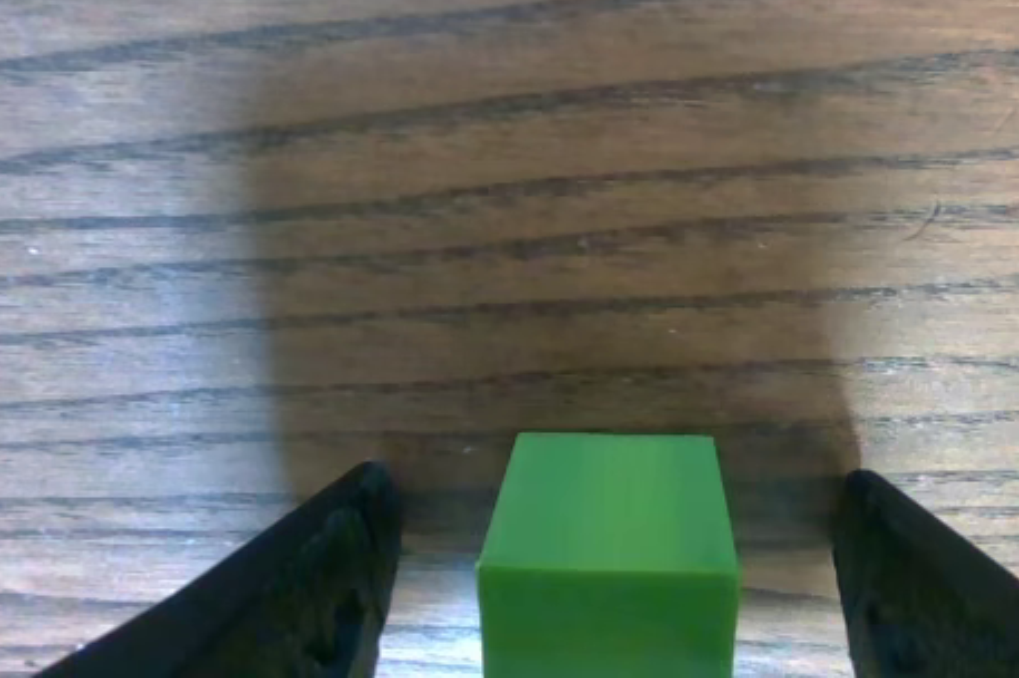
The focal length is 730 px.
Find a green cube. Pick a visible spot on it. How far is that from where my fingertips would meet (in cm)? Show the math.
Where the fingertips would meet: at (612, 508), depth ≈ 9.9 cm
Green cube: at (609, 578), depth ≈ 7.0 cm
Forward = object depth - fingertip depth = 7.0 - 9.9 = -2.9 cm
Right of the fingertips ≈ 0.0 cm
Down from the fingertips ≈ -0.2 cm
Straight-line distance = √(forward² + right² + down²) = √((-2.9)² + 0.0² + (-0.2)²) = 2.9 cm
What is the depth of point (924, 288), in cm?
9.0
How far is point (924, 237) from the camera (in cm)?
8.8
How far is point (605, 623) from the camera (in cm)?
7.1
